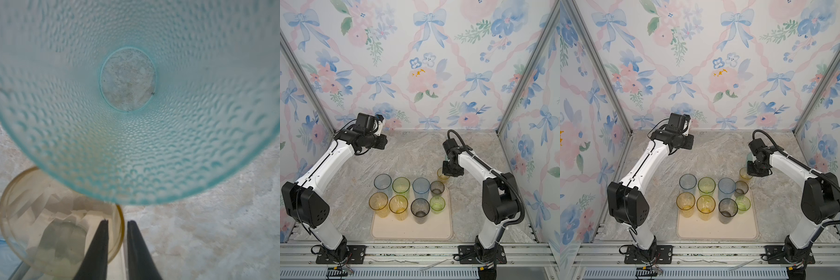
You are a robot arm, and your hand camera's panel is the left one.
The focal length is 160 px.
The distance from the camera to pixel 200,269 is 20.7 centimetres.
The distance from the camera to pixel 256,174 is 18.1 centimetres.
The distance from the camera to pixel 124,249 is 18.9 centimetres.
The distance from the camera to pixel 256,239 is 20.2 centimetres.
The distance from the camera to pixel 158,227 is 18.8 centimetres.
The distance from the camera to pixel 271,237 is 20.2 centimetres.
